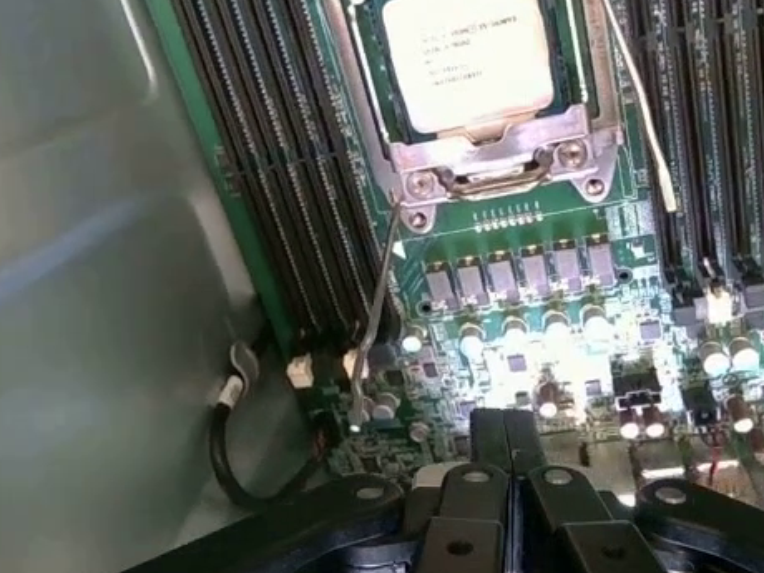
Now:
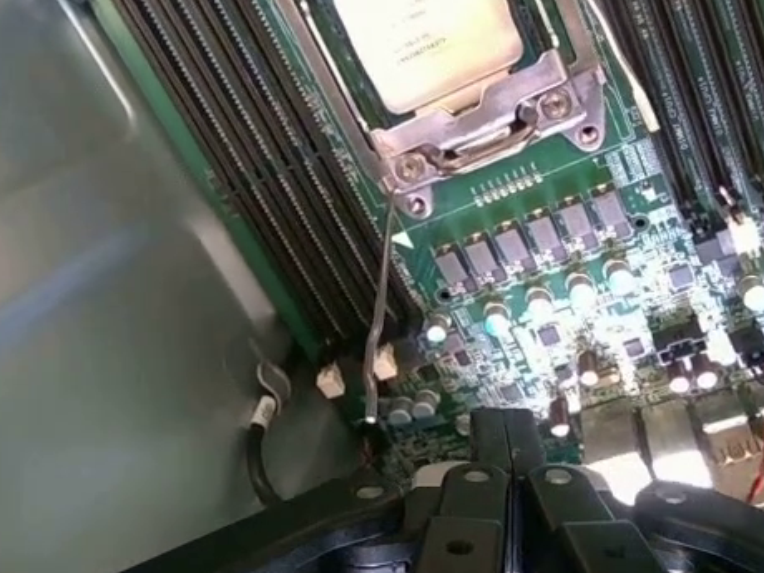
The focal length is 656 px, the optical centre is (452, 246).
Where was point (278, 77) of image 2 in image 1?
[309, 71]
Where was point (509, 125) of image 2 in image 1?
[523, 164]
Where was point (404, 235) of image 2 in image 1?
[400, 244]
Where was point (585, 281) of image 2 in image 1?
[561, 319]
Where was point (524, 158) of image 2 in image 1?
[530, 196]
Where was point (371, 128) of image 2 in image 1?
[391, 140]
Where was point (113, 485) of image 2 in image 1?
[88, 452]
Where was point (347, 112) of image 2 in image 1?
[371, 119]
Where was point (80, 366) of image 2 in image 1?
[73, 329]
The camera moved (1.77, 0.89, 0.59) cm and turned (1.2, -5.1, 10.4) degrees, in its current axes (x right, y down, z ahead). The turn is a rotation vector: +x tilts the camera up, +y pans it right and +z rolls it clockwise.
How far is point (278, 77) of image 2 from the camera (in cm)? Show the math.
In image 1: (309, 71)
Lens distortion: small
Corrected for the turn = (309, 71) rotated by (-1.2, 5.1, -10.4) degrees = (342, 111)
Disparity in x = 342 - 278 = 64 px
Pixels from centre = 342 - 452 = -110 px
Depth = (focal length * move right - pixels from centre * move ahead) / disparity = (656 * 1.77 - (-110) * 0.59) / 64 = (1161.12 - (-64.9)) / 64 = 1226.02 / 64 = 19.2 cm
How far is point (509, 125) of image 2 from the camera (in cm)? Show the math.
In image 1: (523, 164)
Lens distortion: small
Corrected for the turn = (523, 164) rotated by (-1.2, 5.1, -10.4) degrees = (567, 160)
Disparity in x = 567 - 509 = 58 px
Pixels from centre = 567 - 452 = 115 px
Depth = (focal length * move right - pixels from centre * move ahead) / disparity = (656 * 1.77 - 115 * 0.59) / 58 = (1161.12 - 67.85) / 58 = 1093.27 / 58 = 18.8 cm
